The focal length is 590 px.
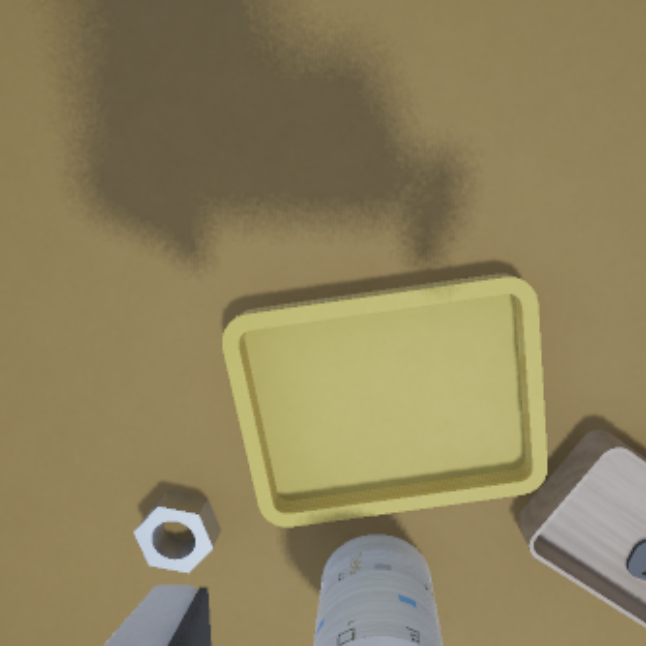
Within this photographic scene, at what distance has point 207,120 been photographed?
0.261 m

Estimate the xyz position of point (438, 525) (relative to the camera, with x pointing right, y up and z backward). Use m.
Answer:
(0.058, -0.102, -0.284)

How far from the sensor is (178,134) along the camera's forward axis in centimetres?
26.2

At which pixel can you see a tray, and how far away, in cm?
(391, 399), 27.1 cm

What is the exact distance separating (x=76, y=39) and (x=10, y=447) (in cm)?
17.8

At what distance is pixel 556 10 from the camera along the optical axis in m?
0.243

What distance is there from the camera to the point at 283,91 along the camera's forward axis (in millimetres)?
256

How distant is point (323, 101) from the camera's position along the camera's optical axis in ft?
0.838

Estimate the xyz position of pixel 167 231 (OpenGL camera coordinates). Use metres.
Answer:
(-0.064, 0.037, -0.269)

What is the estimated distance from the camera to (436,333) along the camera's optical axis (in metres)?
0.265

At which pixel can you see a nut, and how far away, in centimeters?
[171, 546], 28.8 centimeters

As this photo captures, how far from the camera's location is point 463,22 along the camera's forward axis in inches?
9.70

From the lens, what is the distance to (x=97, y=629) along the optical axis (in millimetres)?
307
